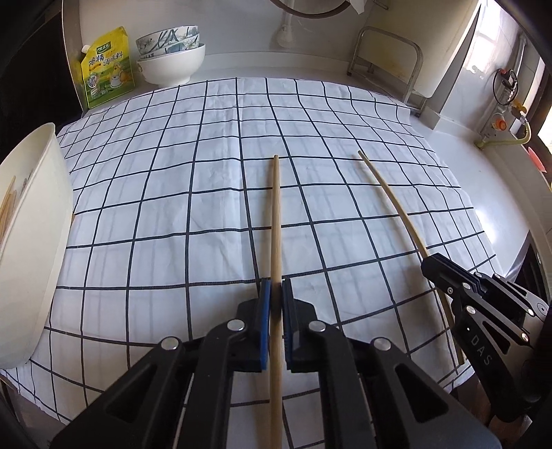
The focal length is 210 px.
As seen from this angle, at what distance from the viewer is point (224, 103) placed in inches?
9.93

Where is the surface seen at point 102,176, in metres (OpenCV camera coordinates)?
(-0.189, -0.060, 0.169)

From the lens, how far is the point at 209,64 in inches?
13.65

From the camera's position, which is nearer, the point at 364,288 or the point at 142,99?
the point at 364,288

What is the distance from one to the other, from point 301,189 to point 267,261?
0.073 meters

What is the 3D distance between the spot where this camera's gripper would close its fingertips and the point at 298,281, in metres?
0.017

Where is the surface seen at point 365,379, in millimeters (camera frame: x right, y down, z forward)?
(35, 57, 61)

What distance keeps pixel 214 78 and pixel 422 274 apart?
453 millimetres

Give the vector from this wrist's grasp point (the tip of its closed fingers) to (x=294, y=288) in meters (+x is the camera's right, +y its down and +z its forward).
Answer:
(0.012, 0.002, 0.004)

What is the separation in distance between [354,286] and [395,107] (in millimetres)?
347

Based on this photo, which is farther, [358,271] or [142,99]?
[142,99]

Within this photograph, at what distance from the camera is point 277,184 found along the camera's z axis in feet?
0.572

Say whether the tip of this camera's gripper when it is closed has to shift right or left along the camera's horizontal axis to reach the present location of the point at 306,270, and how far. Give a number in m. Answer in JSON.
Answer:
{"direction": "right", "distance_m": 0.021}

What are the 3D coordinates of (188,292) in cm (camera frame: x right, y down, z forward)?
(-5.6, 3.8, 12.3)

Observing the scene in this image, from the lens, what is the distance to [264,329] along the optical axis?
7.8cm

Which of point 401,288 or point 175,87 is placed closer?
point 401,288

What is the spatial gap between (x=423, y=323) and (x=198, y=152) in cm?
25.3

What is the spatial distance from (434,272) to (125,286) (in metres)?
0.229

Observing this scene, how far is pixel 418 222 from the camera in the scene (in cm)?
17.6

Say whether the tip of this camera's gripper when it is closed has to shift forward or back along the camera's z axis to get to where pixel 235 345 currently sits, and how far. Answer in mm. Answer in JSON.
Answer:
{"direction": "back", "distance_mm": 59}

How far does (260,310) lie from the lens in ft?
0.294

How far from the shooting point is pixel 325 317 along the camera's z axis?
0.126m

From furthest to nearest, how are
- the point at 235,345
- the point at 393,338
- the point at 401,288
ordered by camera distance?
the point at 401,288 > the point at 393,338 > the point at 235,345

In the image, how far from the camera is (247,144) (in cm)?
20.6

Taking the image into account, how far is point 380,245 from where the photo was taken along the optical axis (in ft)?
0.519

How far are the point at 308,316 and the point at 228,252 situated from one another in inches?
2.96

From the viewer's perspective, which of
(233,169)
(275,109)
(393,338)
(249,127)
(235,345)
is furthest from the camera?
(275,109)
